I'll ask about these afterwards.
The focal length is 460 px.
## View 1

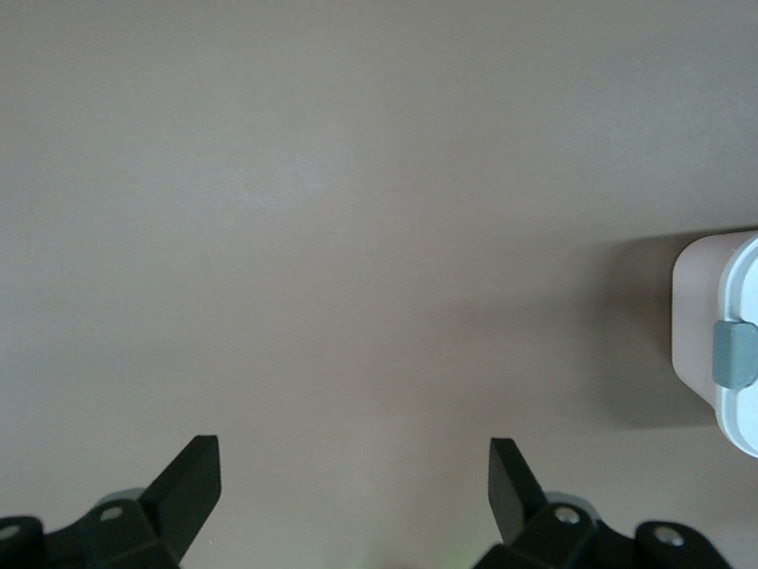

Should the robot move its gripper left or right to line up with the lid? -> right
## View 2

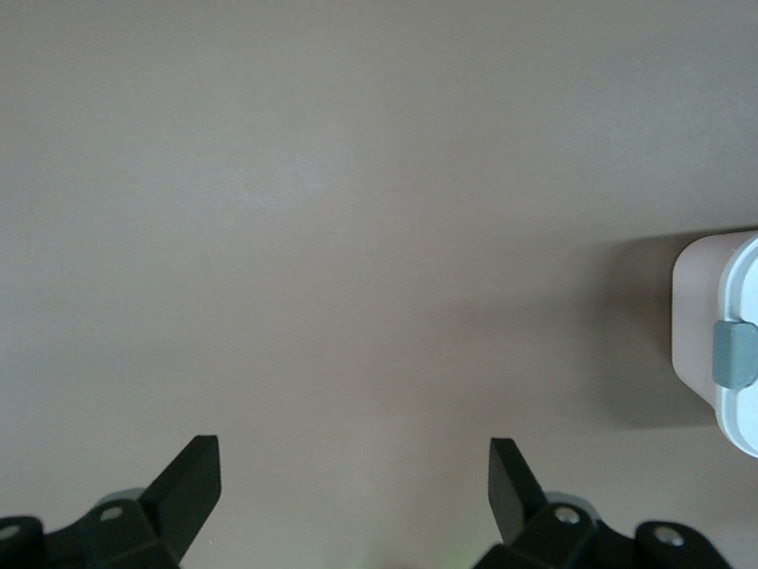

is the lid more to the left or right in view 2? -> right
